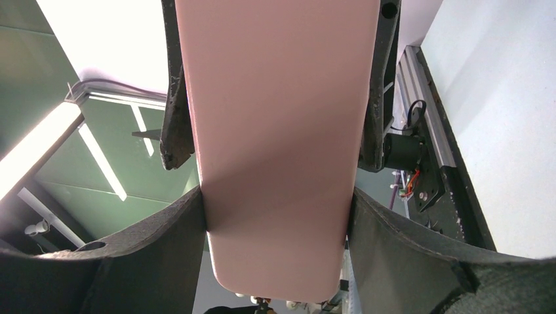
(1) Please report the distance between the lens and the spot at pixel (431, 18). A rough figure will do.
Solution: 61 cm
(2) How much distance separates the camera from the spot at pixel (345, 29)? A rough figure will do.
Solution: 9 cm
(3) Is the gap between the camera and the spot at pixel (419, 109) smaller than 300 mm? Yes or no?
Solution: no
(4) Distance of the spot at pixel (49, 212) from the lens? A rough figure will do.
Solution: 207 cm
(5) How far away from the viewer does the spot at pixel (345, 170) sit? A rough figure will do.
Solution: 11 cm
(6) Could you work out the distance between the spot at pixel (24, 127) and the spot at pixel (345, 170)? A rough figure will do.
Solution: 193 cm
